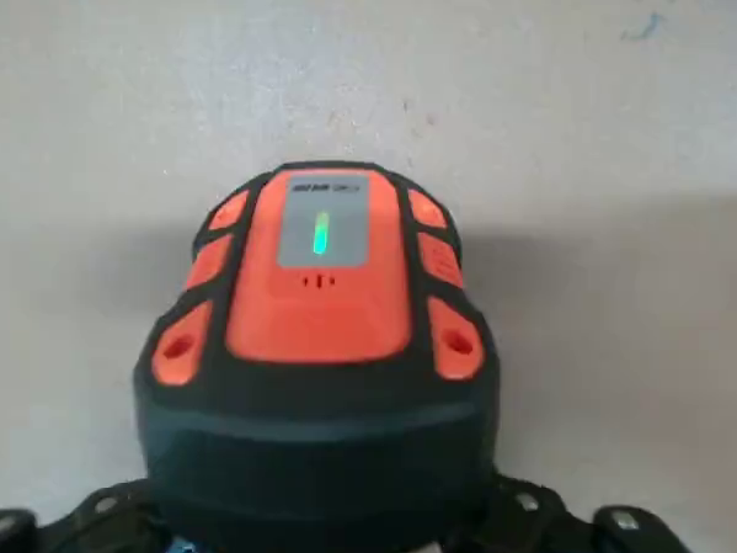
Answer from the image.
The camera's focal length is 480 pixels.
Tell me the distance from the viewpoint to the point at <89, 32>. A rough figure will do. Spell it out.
fifteen centimetres

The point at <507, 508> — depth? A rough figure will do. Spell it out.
ten centimetres

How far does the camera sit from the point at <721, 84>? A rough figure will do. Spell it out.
sixteen centimetres

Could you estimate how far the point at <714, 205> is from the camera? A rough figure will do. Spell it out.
sixteen centimetres

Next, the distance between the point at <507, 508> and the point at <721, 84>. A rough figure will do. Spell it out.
fifteen centimetres

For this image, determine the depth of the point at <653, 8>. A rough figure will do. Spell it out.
fifteen centimetres

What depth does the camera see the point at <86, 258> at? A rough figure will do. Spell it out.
sixteen centimetres

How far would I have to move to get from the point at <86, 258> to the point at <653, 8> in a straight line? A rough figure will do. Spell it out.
twenty centimetres

